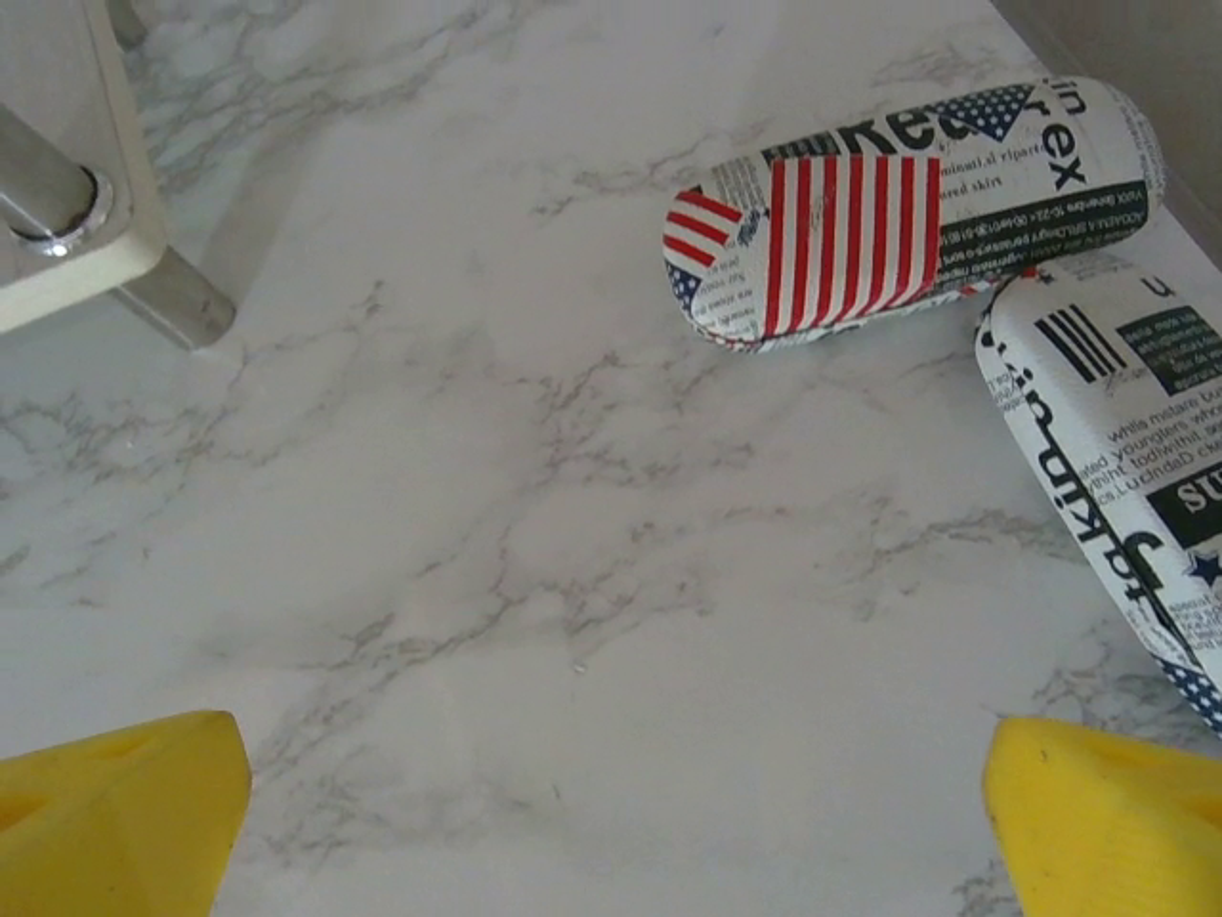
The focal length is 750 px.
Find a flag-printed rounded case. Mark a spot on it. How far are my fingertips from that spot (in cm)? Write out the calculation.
Where the fingertips would meet: pixel (615, 754), depth ≈ 9.3 cm
Flag-printed rounded case: pixel (902, 211), depth ≈ 23.1 cm
Forward = object depth - fingertip depth = 23.1 - 9.3 = 13.8 cm
Right of the fingertips ≈ 8.9 cm
Down from the fingertips ≈ -11.4 cm
Distance = √(forward² + right² + down²) = √(13.8² + 8.9² + (-11.4)²) = 20.0 cm
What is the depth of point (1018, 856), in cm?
8.7
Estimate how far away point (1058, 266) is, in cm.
22.6
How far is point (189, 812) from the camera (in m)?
0.08
